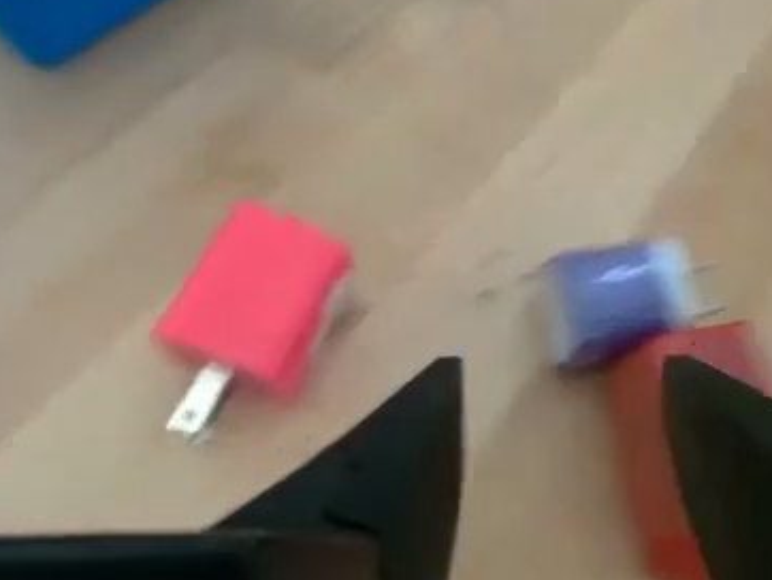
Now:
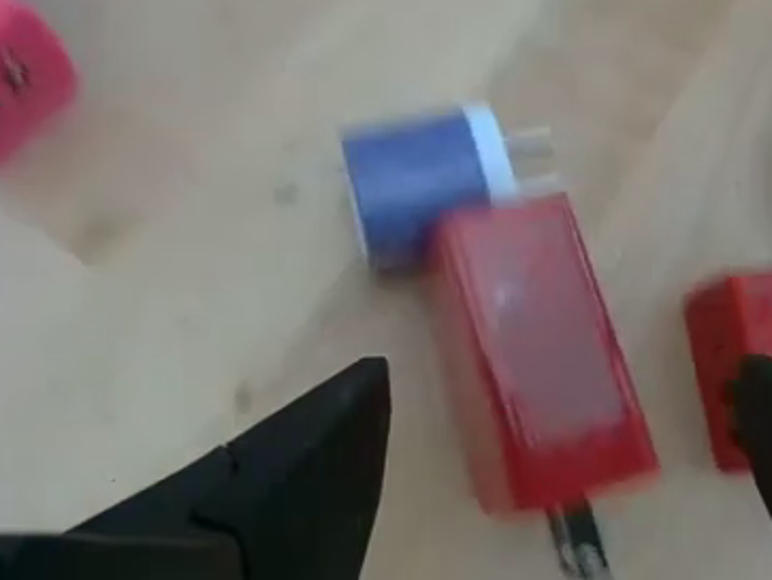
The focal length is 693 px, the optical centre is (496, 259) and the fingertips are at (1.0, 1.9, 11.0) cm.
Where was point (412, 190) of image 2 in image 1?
[614, 306]
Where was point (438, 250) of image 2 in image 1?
[636, 357]
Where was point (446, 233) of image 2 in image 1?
[649, 345]
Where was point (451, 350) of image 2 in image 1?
[633, 440]
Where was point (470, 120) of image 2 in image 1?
[657, 250]
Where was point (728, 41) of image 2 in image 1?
out of view
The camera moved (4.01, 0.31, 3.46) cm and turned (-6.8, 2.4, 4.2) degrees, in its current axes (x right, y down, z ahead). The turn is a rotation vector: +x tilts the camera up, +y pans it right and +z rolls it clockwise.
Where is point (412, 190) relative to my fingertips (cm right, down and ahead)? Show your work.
Match in image 1: (614, 306)
Lens distortion: small
Without the rotation = (614, 306) rotated by (6.8, -2.4, -4.2) degrees = (584, 216)
Parallax in x = 584 − 412 = 172 px
Pixels from centre = 584 − 496 = 88 px
Depth = (focal length × move right − pixels from centre × move ahead) ÷ parallax = (693 × 4.01 − 88 × 3.46) ÷ 172 = (2778.93 − 304.48) ÷ 172 = 2474.45 ÷ 172 = 14.4 cm
Right of the camera = (x − centre x) × depth ÷ focal length = (412 − 496) × 14.4 ÷ 693 = -1.7 cm
Down from the camera = (y − centre y) × depth ÷ focal length = (190 − 259) × 14.4 ÷ 693 = -1.4 cm
From the fingertips = (right, down, depth) − fingertips = (-1.7, -1.4, 14.4) − (1.0, 1.9, 11.0) = (-2.7, -3.3, 3.4) cm
Between the fingers? no
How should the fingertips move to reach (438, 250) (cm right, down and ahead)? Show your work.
Match in image 1: (636, 357)
Lens distortion: small
Without the rotation = (636, 357) rotated by (6.8, -2.4, -4.2) degrees = (609, 264)
Parallax in x = 609 − 438 = 171 px
Pixels from centre = 609 − 496 = 113 px
Depth = (focal length × move right − pixels from centre × move ahead) ÷ parallax = (693 × 4.01 − 113 × 3.46) ÷ 171 = (2778.93 − 390.98) ÷ 171 = 2387.95 ÷ 171 = 14.0 cm
Right of the camera = (x − centre x) × depth ÷ focal length = (438 − 496) × 14.0 ÷ 693 = -1.2 cm
Down from the camera = (y − centre y) × depth ÷ focal length = (250 − 259) × 14.0 ÷ 693 = -0.2 cm
From the fingertips = (right, down, depth) − fingertips = (-1.2, -0.2, 14.0) − (1.0, 1.9, 11.0) = (-2.2, -2.1, 3.0) cm
Between the fingers? no
